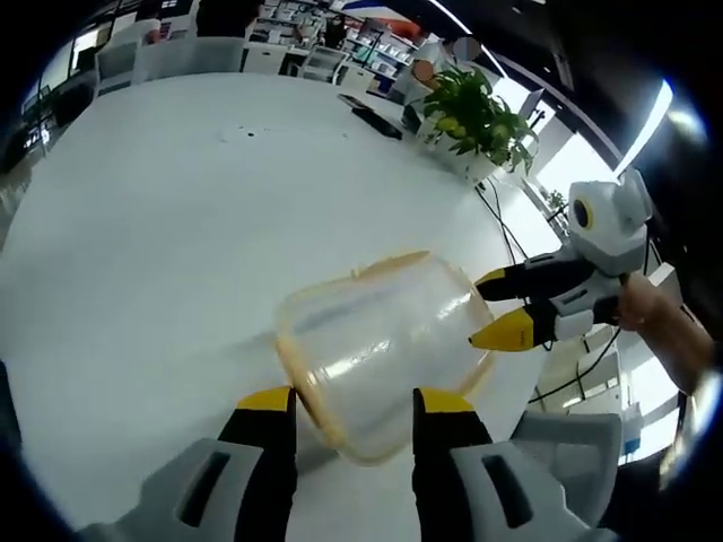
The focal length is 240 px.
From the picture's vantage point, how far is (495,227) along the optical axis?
542mm

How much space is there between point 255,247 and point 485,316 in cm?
23.1

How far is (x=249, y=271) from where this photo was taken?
0.197 m

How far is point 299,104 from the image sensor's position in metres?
0.472

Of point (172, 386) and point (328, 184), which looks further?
point (328, 184)

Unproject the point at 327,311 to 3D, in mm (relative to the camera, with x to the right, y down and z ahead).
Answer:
(-24, 25, 185)

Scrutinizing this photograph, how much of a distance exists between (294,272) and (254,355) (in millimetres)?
86

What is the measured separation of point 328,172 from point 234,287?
0.764 ft

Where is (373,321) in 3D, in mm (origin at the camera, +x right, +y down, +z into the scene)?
(12, 34, 190)

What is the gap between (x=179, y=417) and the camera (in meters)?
0.110

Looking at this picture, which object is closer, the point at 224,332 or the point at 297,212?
the point at 224,332

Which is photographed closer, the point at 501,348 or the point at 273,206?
the point at 501,348

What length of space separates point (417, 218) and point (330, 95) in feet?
1.997

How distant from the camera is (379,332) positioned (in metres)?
0.186

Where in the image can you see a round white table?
(136, 226)

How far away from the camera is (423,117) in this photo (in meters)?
0.613

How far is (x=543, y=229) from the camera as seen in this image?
1.004m

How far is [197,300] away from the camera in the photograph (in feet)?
0.531
